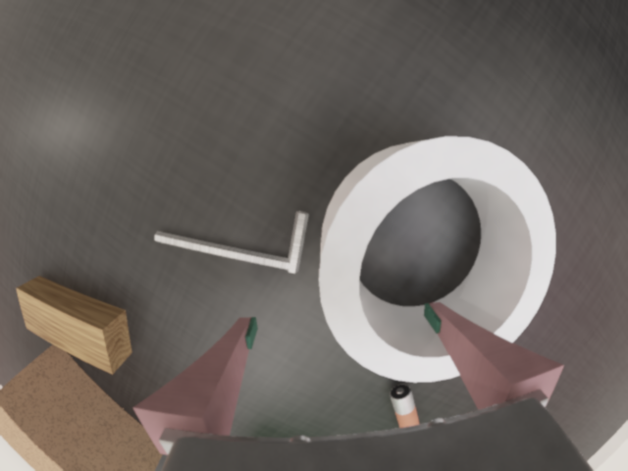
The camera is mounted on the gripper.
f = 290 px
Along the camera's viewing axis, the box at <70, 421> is 14.6 centimetres out.
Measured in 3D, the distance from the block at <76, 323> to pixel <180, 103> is 15.4 centimetres.
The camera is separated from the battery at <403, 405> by 16.2 centimetres.
